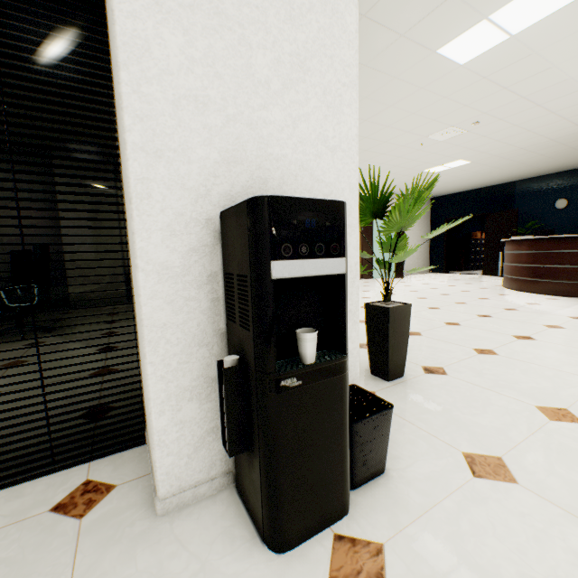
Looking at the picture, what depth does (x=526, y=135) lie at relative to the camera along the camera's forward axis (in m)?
5.39

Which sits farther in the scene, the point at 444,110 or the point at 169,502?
the point at 444,110

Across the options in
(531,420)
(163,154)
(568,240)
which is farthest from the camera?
(568,240)

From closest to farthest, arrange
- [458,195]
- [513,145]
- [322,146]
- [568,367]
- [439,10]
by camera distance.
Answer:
[322,146], [568,367], [439,10], [513,145], [458,195]

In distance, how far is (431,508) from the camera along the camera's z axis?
1053mm

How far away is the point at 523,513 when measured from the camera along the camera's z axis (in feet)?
3.35

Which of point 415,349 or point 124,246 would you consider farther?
point 124,246

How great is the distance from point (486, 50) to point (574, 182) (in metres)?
7.57

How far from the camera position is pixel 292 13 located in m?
1.15

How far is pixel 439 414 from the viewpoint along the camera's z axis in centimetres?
166

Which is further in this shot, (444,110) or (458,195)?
(458,195)

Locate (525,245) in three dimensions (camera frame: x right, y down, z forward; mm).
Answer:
(4862, -902, 5949)

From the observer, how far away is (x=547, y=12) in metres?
2.57

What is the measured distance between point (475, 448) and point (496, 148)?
6923 millimetres

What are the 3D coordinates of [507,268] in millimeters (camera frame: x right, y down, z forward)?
(4994, -465, 6617)

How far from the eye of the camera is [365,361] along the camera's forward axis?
249 centimetres

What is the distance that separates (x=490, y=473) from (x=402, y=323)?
3.31 feet

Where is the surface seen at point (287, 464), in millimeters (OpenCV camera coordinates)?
(-4, 539, 887)

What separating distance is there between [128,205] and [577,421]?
2.40 metres

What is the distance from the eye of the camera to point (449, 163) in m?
7.05

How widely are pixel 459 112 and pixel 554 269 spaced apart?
347cm

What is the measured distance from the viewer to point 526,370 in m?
2.20

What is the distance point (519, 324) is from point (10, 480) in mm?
4622
